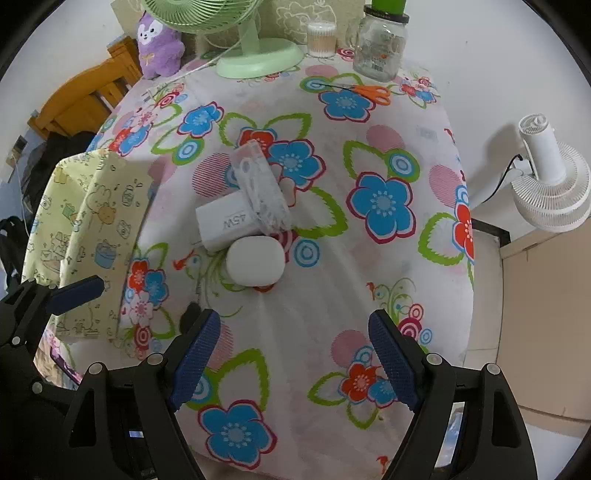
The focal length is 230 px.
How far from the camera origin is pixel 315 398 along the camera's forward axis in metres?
0.18

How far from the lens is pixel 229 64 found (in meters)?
0.30

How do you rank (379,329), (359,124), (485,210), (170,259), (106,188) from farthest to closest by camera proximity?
(485,210), (359,124), (170,259), (106,188), (379,329)

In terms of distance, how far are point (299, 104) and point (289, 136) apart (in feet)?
0.23

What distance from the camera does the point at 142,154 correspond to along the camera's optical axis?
0.905 feet

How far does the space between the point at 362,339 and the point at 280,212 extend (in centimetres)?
13.7

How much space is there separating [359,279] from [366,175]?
0.390 feet

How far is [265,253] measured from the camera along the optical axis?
20.5 cm

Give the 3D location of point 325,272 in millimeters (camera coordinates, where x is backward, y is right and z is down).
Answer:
(-214, 30, 19)

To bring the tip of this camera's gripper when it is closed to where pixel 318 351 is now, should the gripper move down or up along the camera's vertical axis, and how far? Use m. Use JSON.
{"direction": "down", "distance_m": 0.054}

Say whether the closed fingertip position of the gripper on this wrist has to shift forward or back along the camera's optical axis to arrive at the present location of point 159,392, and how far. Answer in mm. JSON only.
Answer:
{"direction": "back", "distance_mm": 75}

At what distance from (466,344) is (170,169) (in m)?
0.43

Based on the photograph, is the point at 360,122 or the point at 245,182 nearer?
the point at 245,182

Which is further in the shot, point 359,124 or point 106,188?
point 359,124

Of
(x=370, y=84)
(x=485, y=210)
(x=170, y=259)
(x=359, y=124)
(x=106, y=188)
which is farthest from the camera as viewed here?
(x=485, y=210)

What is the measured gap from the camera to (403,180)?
0.24m

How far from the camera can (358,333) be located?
0.20 m

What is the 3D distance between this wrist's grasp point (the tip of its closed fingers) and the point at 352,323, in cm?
9.3

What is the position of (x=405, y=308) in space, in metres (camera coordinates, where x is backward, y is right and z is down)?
(-0.200, 0.109, 0.055)

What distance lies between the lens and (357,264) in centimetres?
21.4

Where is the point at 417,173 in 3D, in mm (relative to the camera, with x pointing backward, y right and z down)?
(-239, 153, -98)

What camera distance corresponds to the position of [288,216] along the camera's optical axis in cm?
19.0

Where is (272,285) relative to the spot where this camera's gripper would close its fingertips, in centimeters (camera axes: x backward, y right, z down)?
(-8.4, -2.1, -0.6)

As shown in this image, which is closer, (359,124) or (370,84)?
(359,124)

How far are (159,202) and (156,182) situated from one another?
3.7 centimetres

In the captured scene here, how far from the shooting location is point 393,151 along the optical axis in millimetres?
249

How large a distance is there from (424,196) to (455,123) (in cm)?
46.8
